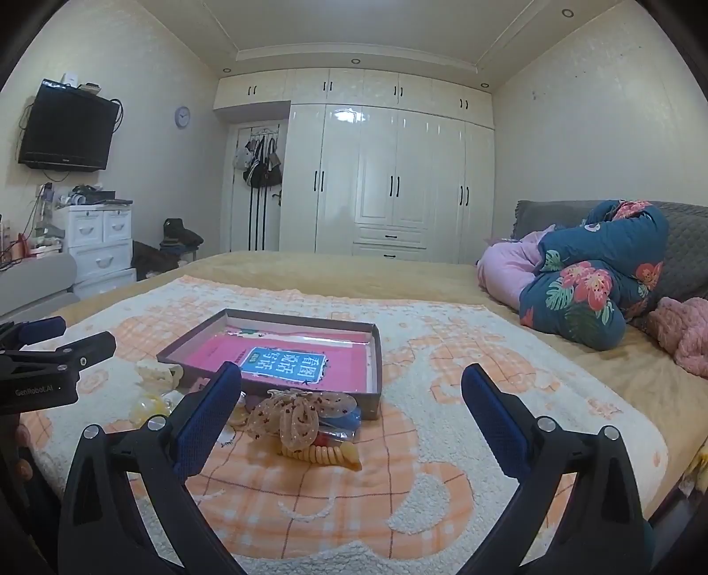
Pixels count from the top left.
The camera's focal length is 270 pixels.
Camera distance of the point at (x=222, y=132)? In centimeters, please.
279.1 cm from the camera.

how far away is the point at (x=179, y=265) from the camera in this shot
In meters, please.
The point at (x=179, y=265) sits about 1.799 m away.

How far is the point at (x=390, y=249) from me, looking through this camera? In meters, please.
The depth is 2.831 m.

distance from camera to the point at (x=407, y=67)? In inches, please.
I'd say 87.5 in.

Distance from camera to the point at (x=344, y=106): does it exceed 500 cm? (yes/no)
no

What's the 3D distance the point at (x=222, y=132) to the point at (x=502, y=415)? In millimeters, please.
3835 mm or so.

